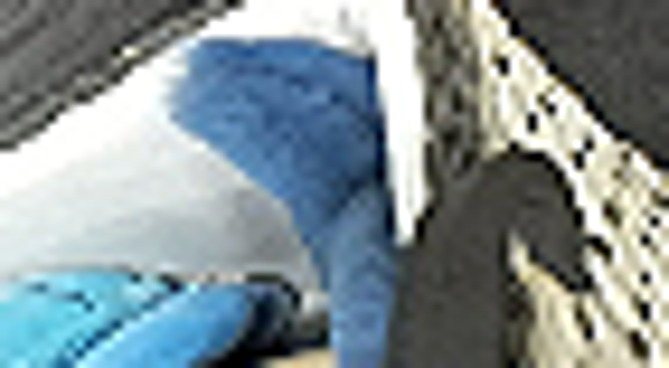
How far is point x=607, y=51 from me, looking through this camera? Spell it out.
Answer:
thirty-nine centimetres
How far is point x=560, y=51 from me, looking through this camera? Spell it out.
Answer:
forty centimetres
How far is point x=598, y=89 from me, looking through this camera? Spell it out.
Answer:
thirty-nine centimetres
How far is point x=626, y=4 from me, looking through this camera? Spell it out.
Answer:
thirty-nine centimetres
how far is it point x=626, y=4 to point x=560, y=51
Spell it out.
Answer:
three centimetres
